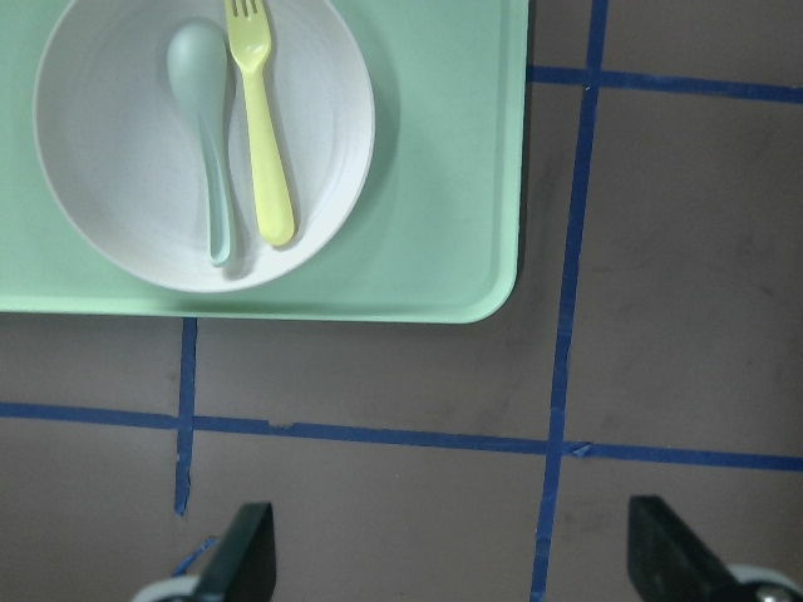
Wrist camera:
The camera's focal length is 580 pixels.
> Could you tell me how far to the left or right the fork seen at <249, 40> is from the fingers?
Left 4.2 inches
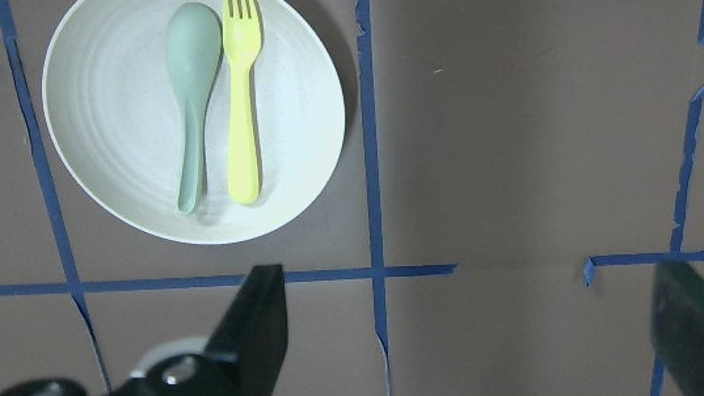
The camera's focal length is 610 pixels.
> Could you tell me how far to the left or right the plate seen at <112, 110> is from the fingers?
Left 9.4 inches
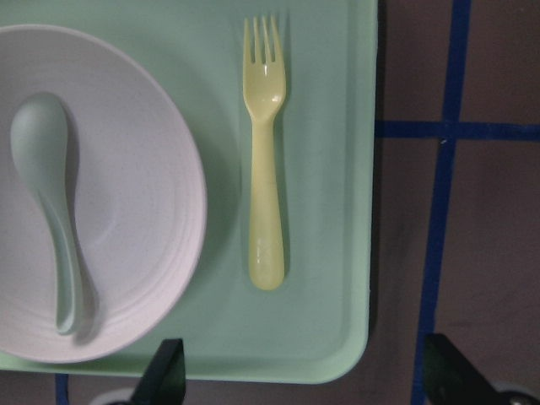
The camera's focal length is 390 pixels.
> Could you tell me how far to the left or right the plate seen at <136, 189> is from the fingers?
Left 3.7 inches
